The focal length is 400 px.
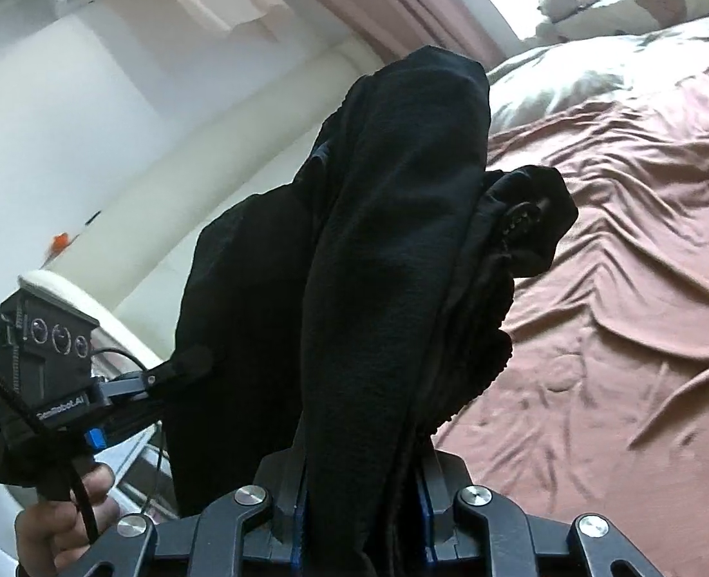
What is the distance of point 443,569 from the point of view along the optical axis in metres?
0.06

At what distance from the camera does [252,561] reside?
0.208ft

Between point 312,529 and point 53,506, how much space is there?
0.569 feet

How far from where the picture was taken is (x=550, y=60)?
1054 millimetres

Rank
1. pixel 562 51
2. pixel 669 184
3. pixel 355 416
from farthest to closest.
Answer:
1. pixel 562 51
2. pixel 669 184
3. pixel 355 416

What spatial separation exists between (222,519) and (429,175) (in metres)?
0.10

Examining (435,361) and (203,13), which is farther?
(203,13)

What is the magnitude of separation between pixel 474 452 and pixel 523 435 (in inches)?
2.13

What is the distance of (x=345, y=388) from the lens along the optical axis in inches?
3.45

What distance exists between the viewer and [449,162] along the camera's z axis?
4.16 inches

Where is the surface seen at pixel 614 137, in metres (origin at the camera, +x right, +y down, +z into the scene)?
(0.487, -0.299, 0.634)

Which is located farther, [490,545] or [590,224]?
[590,224]

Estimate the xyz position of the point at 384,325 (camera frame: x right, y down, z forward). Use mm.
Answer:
(6, 8, 90)

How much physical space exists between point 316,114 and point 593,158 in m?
1.21

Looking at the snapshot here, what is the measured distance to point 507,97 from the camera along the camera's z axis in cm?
108.3

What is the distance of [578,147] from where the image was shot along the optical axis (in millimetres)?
710

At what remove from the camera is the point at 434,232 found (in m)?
0.10

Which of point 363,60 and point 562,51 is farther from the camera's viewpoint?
point 363,60

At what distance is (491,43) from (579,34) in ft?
1.29

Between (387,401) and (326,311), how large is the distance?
26 mm

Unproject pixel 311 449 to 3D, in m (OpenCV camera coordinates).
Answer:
(-0.009, 0.035, 0.086)

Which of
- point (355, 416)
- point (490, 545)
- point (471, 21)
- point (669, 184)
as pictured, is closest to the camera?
point (490, 545)

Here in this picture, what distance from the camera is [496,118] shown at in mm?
1067
